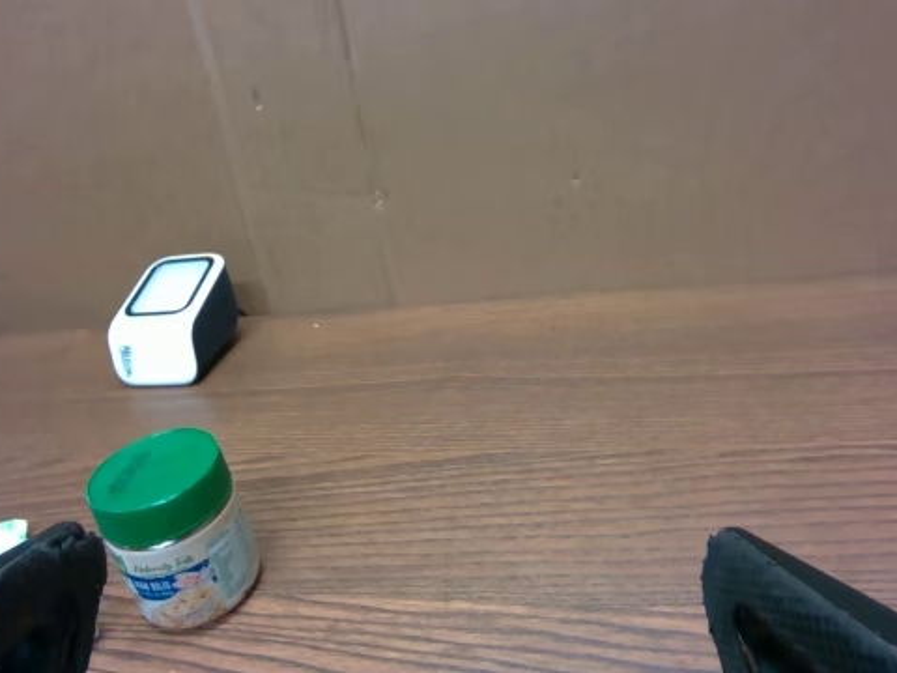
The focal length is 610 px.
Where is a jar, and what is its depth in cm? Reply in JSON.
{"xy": [165, 505], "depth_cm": 27.9}
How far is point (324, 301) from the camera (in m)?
0.677
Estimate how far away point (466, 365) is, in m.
0.519
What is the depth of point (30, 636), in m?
0.078
